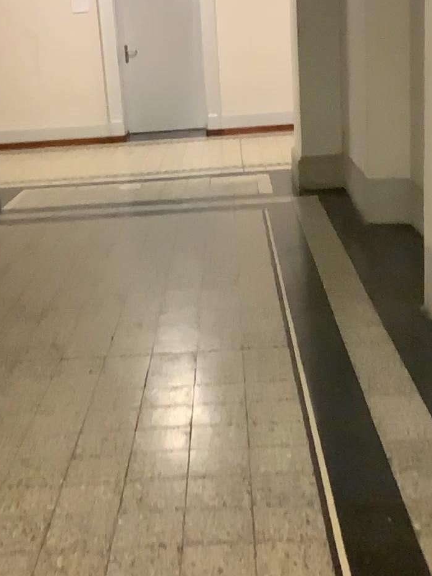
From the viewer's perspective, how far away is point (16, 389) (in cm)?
398

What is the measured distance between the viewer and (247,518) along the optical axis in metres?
2.86

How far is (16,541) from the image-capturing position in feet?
9.19

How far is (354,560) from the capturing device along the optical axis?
263cm

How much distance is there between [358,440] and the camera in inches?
131

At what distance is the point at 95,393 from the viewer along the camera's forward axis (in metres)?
3.88

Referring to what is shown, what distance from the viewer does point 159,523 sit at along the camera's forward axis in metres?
2.86

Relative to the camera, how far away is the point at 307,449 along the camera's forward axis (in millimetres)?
3279
